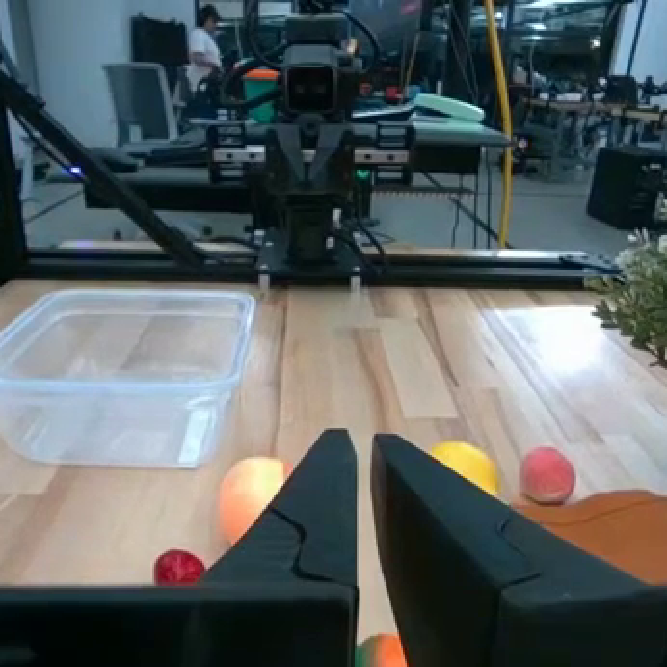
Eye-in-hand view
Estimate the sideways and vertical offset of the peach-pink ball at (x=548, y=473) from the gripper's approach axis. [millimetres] Right by 142 millimetres, then down by 142 millimetres.
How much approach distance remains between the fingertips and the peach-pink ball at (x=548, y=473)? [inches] 9.0 inches.
